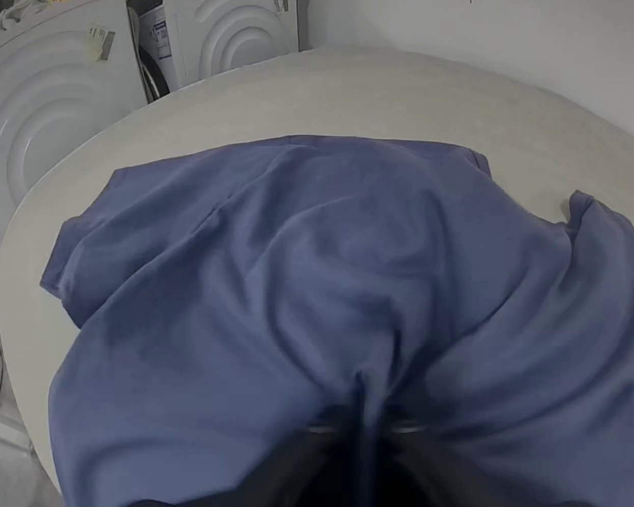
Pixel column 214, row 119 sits 34.4 cm from the camera.
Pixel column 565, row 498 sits 5.6 cm from the camera.
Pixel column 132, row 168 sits 26.8 cm from the camera.
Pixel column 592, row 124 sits 39.2 cm from the camera.
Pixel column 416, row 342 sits 11.6 cm from the camera.
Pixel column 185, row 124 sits 35.0 cm from the camera.
